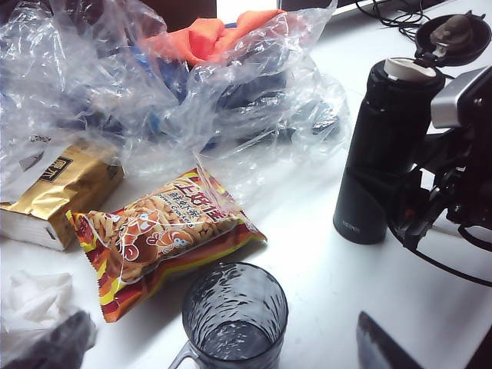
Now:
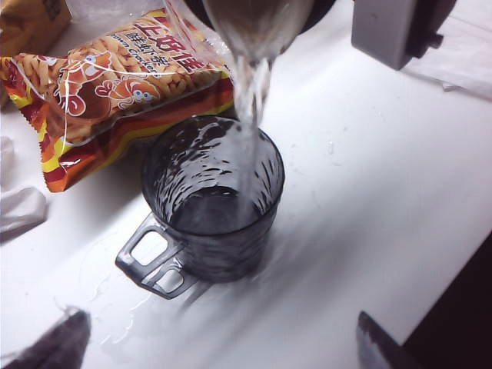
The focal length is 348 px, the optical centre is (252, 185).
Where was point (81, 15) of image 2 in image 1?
[132, 174]
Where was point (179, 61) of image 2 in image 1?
[207, 213]
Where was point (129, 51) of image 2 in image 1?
[171, 208]
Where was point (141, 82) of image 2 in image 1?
[179, 232]
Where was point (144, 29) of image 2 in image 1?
[182, 189]
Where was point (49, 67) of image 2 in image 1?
[113, 223]
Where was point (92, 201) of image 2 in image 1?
[132, 328]
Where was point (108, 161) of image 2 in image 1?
[150, 294]
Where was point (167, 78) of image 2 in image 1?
[199, 227]
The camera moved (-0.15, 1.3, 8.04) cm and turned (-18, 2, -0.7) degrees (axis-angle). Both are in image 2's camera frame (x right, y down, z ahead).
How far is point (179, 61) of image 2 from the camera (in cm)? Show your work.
In image 1: (207, 213)
Lens distortion: small
With the camera's turn undone = (207, 213) rotated by (18, -2, 0.7) degrees = (194, 101)
Parallax in y = 101 - 61 = 40 px
Pixels from centre = 101 - 185 = -84 px
Depth = (focal length · move down - pixels from centre · move ahead) / parallax = (348 · 1.3 - (-84) · 8.04) / 40 = (452.4 - (-675.36)) / 40 = 1127.76 / 40 = 28.2 cm
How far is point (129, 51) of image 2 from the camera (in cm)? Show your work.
In image 1: (171, 208)
Lens distortion: small
With the camera's turn undone = (171, 208) rotated by (18, -2, 0.7) degrees = (156, 95)
Parallax in y = 95 - 51 = 44 px
Pixels from centre = 95 - 185 = -90 px
Depth = (focal length · move down - pixels from centre · move ahead) / parallax = (348 · 1.3 - (-90) · 8.04) / 44 = (452.4 - (-723.6)) / 44 = 1176 / 44 = 26.7 cm
